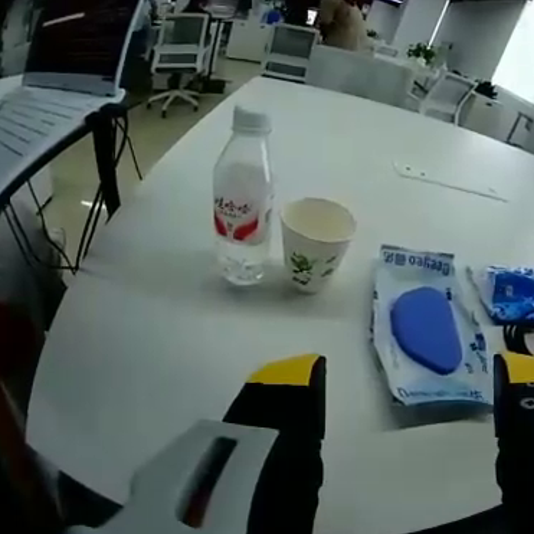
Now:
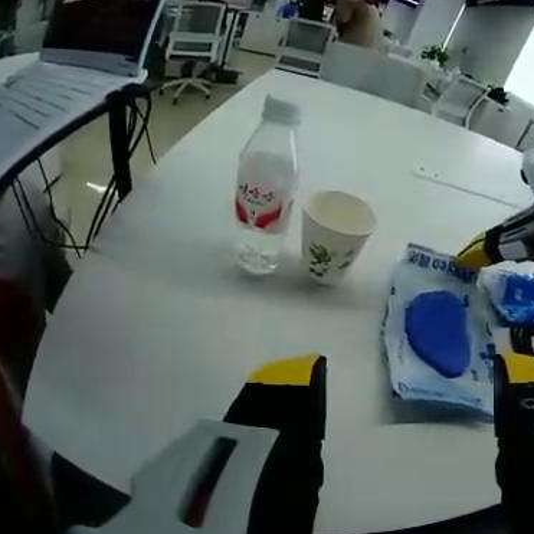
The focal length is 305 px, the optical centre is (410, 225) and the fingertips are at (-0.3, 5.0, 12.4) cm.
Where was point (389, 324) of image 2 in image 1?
[377, 330]
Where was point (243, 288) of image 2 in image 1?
[229, 300]
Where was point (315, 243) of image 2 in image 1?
[296, 252]
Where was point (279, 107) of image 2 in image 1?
[248, 118]
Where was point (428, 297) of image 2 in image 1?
[411, 295]
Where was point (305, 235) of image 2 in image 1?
[286, 244]
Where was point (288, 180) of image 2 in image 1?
[262, 191]
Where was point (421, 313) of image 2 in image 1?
[406, 311]
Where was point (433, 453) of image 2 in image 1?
[430, 452]
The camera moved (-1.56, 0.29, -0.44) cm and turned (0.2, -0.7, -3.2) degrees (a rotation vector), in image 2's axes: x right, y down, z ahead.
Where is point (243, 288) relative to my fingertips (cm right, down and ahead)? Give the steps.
Same point in image 1: (229, 300)
Lens distortion: too large to triangulate
Estimated depth ≈ 26.1 cm
Right of the camera ≈ -16.3 cm
Down from the camera ≈ 6.1 cm
Offset = (right, down, depth) − fingertips = (-16.3, 6.1, 26.1) − (-0.3, 5.0, 12.4) = (-16.0, 1.1, 13.7) cm
Between the fingers? no
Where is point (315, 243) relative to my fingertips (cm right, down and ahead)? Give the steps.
Same point in image 1: (296, 252)
Lens distortion: too large to triangulate
Estimated depth ≈ 27.3 cm
Right of the camera ≈ -8.8 cm
Down from the camera ≈ 1.7 cm
Offset = (right, down, depth) − fingertips = (-8.8, 1.7, 27.3) − (-0.3, 5.0, 12.4) = (-8.5, -3.3, 14.9) cm
Between the fingers? no
